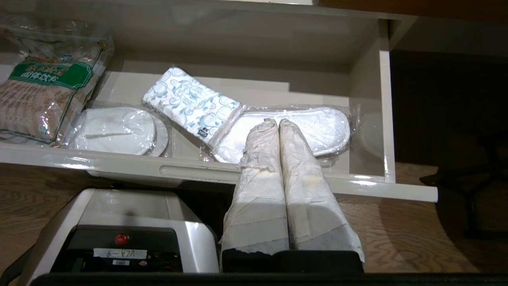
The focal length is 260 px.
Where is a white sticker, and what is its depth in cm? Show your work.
Position in the image: (101, 252)
Edges: (93, 252), (146, 254)
Size in pixels = √((146 - 93)² + (254 - 252)²) = 53 px
Real size ≈ 12.6 cm
Distance from the camera = focal length · real size / size in pixels = 260 · 12.6 / 53 = 61.8 cm
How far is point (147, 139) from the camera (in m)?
0.477
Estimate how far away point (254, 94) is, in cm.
55.0
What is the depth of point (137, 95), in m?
0.554
